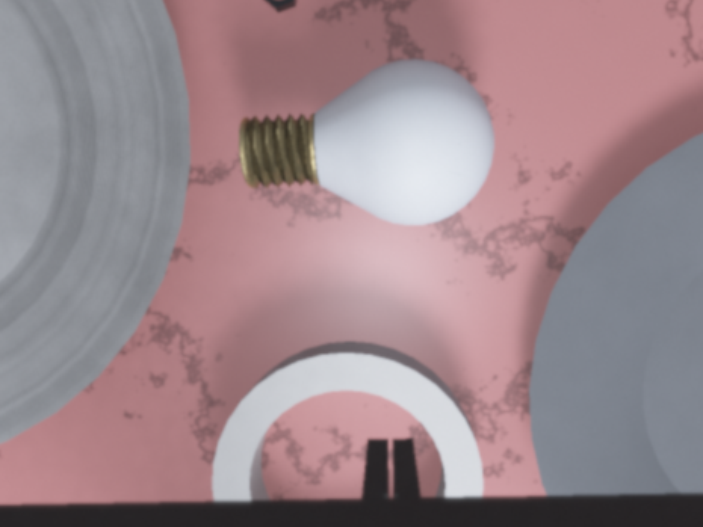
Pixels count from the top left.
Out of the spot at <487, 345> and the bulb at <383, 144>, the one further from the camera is the spot at <487, 345>.
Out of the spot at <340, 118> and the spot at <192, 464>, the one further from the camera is the spot at <192, 464>.
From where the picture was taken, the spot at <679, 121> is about 27.5 centimetres away.
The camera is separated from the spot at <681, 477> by 28.1 centimetres.
